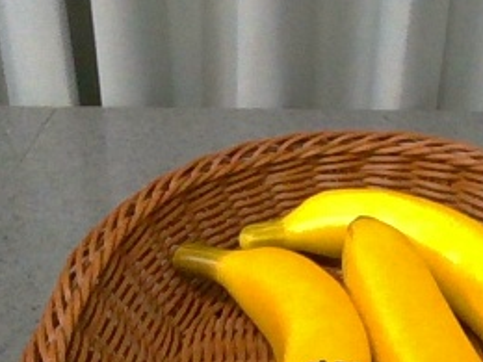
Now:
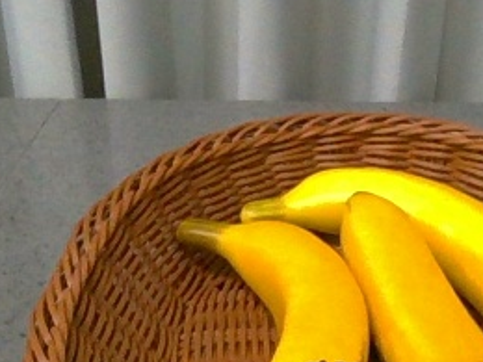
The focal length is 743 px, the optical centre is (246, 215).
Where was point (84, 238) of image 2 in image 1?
[77, 270]
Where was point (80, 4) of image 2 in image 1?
[75, 9]
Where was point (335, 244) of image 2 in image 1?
[336, 269]
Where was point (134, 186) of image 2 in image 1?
[129, 212]
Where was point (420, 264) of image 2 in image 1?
[425, 296]
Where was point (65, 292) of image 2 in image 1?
[57, 331]
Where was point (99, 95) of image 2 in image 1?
[95, 103]
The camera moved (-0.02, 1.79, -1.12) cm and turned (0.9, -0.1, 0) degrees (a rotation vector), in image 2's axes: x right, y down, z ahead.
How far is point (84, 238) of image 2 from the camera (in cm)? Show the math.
Same point in image 1: (77, 270)
Lens distortion: small
Without the rotation = (77, 270) rotated by (-0.9, 0.1, 0) degrees = (78, 282)
Disparity in y = 282 - 238 = 44 px
Pixels from centre = 282 - 215 = 67 px
Depth = (focal length × move down - pixels from centre × move ahead) / disparity = (743 × 1.79 - 67 × (-1.12)) / 44 = (1329.97 - (-75.04)) / 44 = 1405.01 / 44 = 31.9 cm
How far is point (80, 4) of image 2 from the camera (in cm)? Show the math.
Same point in image 1: (75, 9)
Lens distortion: small
Without the rotation = (75, 9) rotated by (-0.9, 0.1, 0) degrees = (77, 22)
Disparity in y = 22 - 4 = 18 px
Pixels from centre = 22 - 215 = -193 px
Depth = (focal length × move down - pixels from centre × move ahead) / disparity = (743 × 1.79 - (-193) × (-1.12)) / 18 = (1329.97 - 216.16) / 18 = 1113.81 / 18 = 61.9 cm
